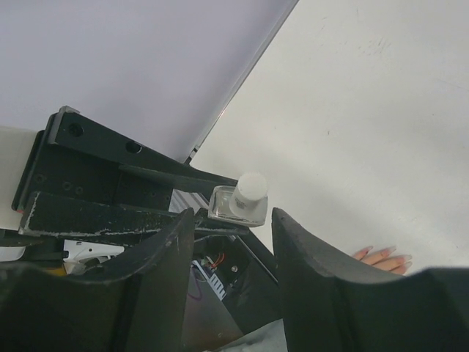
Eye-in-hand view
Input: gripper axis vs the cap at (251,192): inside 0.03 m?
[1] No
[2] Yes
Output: 2
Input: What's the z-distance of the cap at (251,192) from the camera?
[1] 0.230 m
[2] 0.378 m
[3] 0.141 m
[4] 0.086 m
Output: 3
